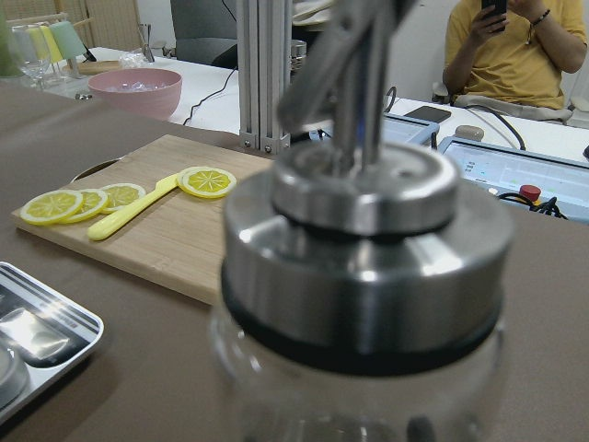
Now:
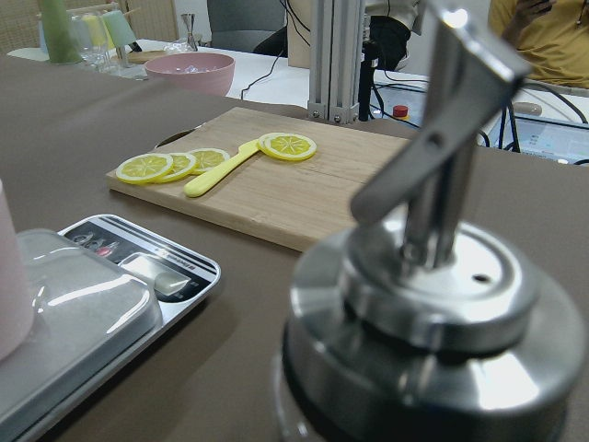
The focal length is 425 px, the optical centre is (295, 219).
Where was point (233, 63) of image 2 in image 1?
[180, 79]
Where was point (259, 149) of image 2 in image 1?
[177, 185]
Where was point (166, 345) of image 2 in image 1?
[36, 412]
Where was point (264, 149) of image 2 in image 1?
[181, 186]
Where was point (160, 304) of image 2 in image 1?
[29, 369]
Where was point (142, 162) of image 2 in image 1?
[50, 200]
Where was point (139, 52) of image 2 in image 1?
[93, 61]
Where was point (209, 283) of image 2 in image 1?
[88, 343]
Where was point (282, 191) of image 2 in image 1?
[192, 233]
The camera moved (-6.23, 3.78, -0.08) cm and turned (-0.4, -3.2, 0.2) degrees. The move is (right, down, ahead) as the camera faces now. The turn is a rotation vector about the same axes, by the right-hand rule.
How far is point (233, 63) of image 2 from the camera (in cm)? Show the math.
Same point in image 1: (180, 79)
Lens distortion: small
With the camera's turn undone = (180, 79) rotated by (0.4, 3.2, -0.2) degrees = (204, 78)
Shift in x = 204 − 233 = -29 px
Pixels from centre = 204 − 295 = -91 px
Depth = (focal length × move right − pixels from centre × move ahead) / shift = (425 × (-6.23) − (-91) × (-0.08)) / (-29) = (-2647.75 − 7.28) / (-29) = -2655.03 / (-29) = 91.6 cm
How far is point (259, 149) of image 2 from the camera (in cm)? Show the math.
Same point in image 1: (177, 185)
Lens distortion: small
With the camera's turn undone = (177, 185) rotated by (0.4, 3.2, -0.2) degrees = (202, 183)
Shift in x = 202 − 259 = -57 px
Pixels from centre = 202 − 295 = -93 px
Depth = (focal length × move right − pixels from centre × move ahead) / shift = (425 × (-6.23) − (-93) × (-0.08)) / (-57) = (-2647.75 − 7.44) / (-57) = -2655.19 / (-57) = 46.6 cm
